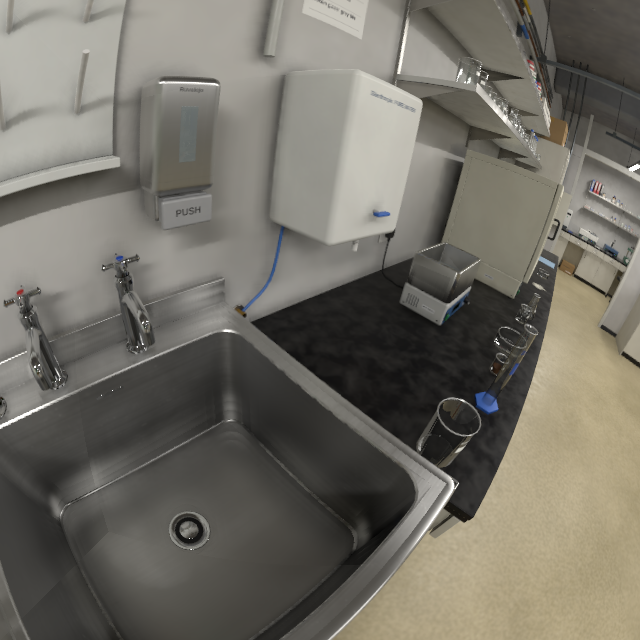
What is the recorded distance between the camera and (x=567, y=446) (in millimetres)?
1496

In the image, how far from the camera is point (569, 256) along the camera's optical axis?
4.936m

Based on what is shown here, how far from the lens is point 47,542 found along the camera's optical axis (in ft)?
1.009

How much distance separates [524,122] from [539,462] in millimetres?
2542

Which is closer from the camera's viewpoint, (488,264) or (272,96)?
(272,96)

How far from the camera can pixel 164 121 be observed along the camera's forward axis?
0.340 metres

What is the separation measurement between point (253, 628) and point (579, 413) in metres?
2.547

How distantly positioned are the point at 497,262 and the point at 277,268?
3.230 ft

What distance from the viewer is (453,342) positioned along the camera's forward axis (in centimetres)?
87.8

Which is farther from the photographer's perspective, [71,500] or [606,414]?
[606,414]

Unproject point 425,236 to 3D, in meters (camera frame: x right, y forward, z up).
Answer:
(0.513, 1.427, 0.406)

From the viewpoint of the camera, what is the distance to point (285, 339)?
782 mm

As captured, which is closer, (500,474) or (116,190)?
(116,190)

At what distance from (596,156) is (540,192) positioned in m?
3.365

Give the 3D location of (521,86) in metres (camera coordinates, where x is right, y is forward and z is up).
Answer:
(1.044, 1.058, 1.210)

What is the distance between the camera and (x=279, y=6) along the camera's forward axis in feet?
1.222

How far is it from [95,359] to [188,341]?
0.635 feet

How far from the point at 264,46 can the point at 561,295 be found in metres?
5.029

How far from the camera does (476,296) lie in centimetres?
117.7

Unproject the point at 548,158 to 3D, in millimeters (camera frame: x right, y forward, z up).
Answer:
(2074, 2038, 1466)

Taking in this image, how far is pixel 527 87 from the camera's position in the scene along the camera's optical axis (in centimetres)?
103.1

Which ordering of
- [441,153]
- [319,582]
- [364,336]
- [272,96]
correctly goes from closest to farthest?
[319,582] < [272,96] < [364,336] < [441,153]

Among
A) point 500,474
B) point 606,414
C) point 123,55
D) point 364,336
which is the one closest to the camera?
point 123,55
